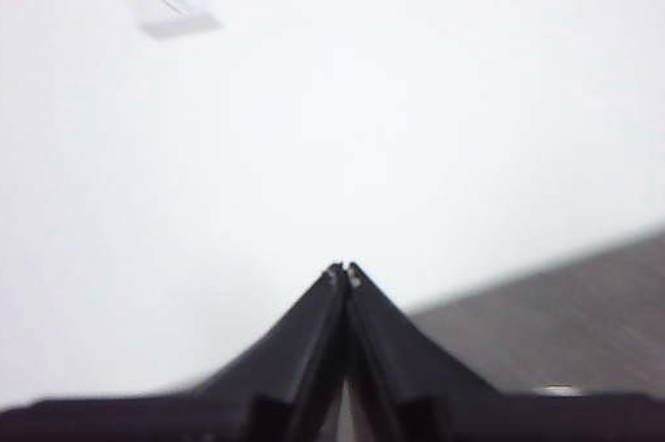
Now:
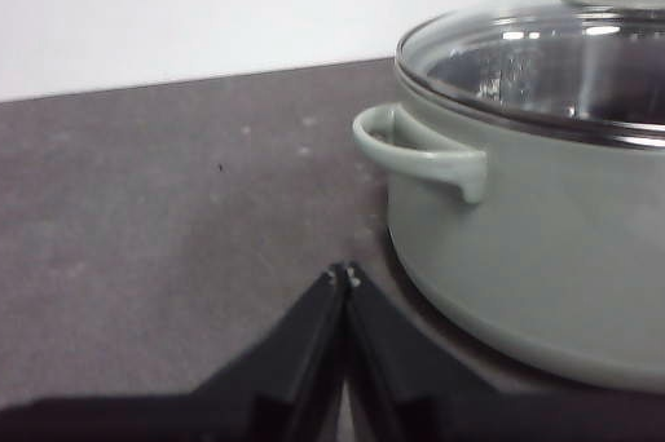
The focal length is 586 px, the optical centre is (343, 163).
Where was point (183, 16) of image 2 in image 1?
[183, 309]
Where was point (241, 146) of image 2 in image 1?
out of view
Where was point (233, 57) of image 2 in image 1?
[231, 331]
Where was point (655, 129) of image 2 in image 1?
out of view
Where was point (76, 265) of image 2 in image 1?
out of view
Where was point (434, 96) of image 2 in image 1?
out of view
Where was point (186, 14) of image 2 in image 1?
[186, 307]
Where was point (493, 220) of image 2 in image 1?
out of view
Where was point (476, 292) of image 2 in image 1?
out of view
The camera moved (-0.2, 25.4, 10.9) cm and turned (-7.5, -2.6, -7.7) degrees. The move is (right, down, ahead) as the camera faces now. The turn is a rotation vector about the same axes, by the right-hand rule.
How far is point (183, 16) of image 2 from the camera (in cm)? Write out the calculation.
Same point in image 1: (183, 309)
Lens distortion: small
Without the rotation = (183, 309) rotated by (7.5, 2.6, 7.7) degrees = (202, 209)
Parallax in y = 209 - 16 = 193 px
Pixels from centre = 209 - 163 = 46 px
Depth = (focal length × move down - pixels from centre × move ahead) / parallax = (586 × 25.4 - 46 × 10.9) / 193 = (14884.4 - 501.4) / 193 = 14383 / 193 = 74.5 cm
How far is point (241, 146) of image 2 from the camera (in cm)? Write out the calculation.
Same point in image 1: out of view, so can't triangulate
Depth by eye ≈ 56.6 cm
